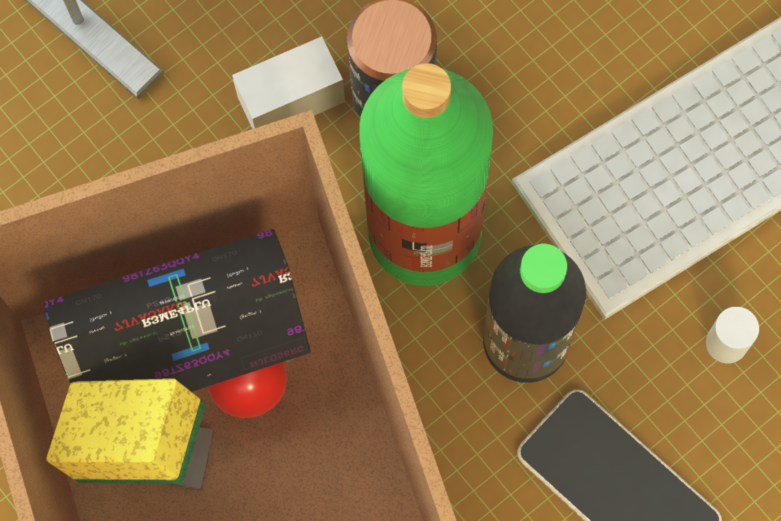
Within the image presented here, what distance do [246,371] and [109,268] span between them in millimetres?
136

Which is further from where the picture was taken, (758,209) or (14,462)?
(758,209)

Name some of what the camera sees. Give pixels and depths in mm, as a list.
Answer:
- box (185,318): 1296 mm
- bottle (425,172): 1210 mm

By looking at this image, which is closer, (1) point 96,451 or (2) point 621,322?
(1) point 96,451

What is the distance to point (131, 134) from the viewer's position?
148.4 centimetres

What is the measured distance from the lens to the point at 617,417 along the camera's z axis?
1417 mm

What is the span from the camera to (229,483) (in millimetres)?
1404

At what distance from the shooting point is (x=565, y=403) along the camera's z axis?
1.412 metres

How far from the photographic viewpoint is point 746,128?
1.460 metres

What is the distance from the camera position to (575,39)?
4.924 feet

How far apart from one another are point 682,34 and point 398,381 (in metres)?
0.456

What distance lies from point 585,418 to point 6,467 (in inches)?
17.57

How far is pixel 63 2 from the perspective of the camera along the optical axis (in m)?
1.503

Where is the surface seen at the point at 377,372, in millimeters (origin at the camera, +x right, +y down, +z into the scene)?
(-10, 80, 1347)

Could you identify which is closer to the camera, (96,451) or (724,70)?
(96,451)

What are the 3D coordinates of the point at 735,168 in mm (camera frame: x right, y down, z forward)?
(266, -71, 1452)

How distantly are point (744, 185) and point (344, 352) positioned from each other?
33.4cm

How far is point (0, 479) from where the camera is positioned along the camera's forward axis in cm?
141.1
